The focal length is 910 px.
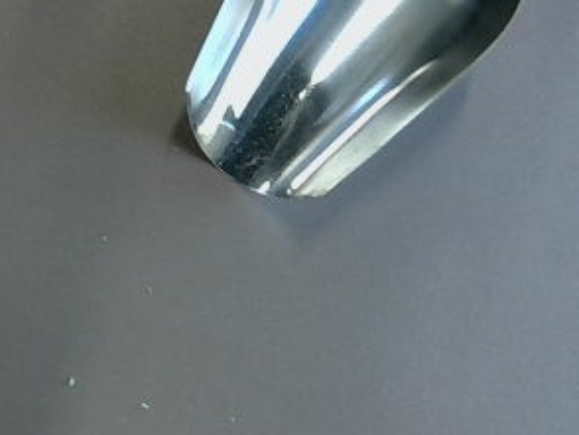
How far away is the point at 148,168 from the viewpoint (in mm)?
355

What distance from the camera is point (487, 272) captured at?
37.5cm

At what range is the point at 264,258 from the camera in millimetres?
360

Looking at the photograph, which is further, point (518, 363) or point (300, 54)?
point (518, 363)

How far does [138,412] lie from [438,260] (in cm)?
13.2

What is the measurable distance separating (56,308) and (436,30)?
0.179 metres

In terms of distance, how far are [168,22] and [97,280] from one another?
0.351 feet

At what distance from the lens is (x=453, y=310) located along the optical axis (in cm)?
37.1

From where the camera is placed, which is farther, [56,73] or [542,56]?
[542,56]

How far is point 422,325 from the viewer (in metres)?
0.369

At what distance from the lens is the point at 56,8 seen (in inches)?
13.92

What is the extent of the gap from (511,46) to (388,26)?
0.064 m

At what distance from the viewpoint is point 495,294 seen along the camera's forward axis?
14.75 inches

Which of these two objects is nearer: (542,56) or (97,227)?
(97,227)

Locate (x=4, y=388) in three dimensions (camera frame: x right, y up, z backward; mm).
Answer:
(-107, -65, -338)

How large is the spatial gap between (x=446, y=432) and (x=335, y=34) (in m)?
0.160

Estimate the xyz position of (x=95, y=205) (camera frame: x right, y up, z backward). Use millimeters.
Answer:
(-76, 5, -350)

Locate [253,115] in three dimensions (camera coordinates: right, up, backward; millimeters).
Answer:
(-14, 39, -348)

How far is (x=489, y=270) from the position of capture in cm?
37.5

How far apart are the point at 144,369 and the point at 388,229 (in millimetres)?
111

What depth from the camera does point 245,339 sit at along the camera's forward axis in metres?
0.356
